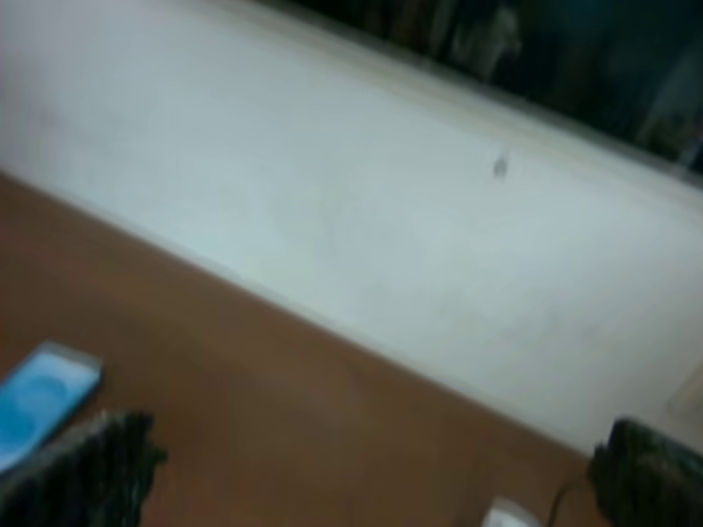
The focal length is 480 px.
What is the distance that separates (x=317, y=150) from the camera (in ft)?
1.92

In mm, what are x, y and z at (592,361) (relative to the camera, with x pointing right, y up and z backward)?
(307, -125, -592)

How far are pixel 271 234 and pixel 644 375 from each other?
20.26 inches

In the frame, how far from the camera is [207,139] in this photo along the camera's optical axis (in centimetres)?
62.8

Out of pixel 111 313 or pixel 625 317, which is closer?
pixel 625 317

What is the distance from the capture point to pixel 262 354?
635 millimetres

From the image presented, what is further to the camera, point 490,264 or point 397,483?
point 490,264

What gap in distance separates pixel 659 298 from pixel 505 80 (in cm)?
30.3

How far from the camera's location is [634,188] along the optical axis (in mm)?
484

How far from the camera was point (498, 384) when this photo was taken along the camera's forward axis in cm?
65.5

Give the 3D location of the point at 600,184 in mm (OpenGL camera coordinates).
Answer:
(264, 84, -492)

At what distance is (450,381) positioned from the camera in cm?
67.9

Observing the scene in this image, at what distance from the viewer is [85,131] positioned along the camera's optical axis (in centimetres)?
68.8

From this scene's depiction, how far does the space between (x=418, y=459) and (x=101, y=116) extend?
2.003ft

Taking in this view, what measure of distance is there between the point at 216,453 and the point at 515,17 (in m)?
0.55

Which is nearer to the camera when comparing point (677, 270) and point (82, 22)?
point (677, 270)

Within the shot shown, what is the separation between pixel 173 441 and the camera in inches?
19.75

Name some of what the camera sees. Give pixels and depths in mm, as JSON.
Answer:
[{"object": "white wall", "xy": [398, 218], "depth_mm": 589}]
